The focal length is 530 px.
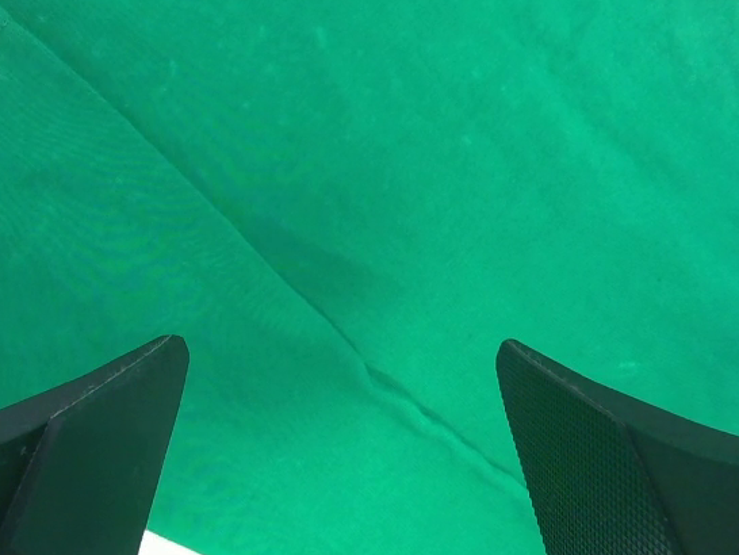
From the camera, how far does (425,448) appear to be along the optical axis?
0.221m

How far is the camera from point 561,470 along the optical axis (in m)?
0.106

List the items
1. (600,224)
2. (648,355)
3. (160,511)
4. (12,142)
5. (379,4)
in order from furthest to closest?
1. (648,355)
2. (600,224)
3. (160,511)
4. (379,4)
5. (12,142)

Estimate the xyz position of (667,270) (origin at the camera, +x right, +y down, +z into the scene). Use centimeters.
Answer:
(13.0, -0.3, 23.6)

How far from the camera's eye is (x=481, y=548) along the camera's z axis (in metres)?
0.248

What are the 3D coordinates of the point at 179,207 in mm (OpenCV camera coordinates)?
(-60, -22, 165)

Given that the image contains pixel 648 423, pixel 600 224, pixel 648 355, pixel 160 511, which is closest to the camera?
pixel 648 423

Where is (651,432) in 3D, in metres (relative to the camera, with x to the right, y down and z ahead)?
(0.043, 0.024, 0.083)

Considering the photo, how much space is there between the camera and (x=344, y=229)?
7.27 inches

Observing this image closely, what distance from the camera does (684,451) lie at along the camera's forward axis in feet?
0.241

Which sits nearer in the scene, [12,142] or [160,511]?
[12,142]

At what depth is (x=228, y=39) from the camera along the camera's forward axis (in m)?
0.157

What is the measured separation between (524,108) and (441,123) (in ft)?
0.107

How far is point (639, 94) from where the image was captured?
8.17 inches

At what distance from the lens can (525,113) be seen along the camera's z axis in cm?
19.4

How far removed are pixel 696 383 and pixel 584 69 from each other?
6.47 inches

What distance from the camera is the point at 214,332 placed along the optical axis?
0.179m

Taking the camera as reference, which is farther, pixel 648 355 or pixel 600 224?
pixel 648 355

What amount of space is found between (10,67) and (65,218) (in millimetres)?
43

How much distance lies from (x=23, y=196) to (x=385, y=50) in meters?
0.119

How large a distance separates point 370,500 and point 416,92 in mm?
160

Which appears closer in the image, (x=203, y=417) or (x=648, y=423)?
(x=648, y=423)

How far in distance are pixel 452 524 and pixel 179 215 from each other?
0.585 ft
